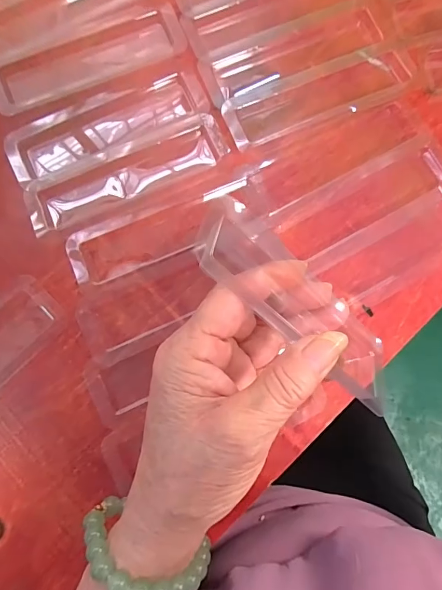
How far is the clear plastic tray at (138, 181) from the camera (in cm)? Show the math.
Edges: (30, 216), (222, 132)
True span ≈ 14.4 cm
Span in the image = √((222 - 30)² + (216 - 132)²) = 210 px
Focal length ≈ 400 px
Distance = focal length × true span / span in the image = 400 × 14.4 / 210 = 27.4 cm
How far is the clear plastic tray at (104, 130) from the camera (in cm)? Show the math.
Edges: (8, 159), (200, 83)
True span ≈ 14.6 cm
Span in the image = √((200 - 8)² + (159 - 83)²) = 206 px
Distance = focal length × true span / span in the image = 400 × 14.6 / 206 = 28.3 cm
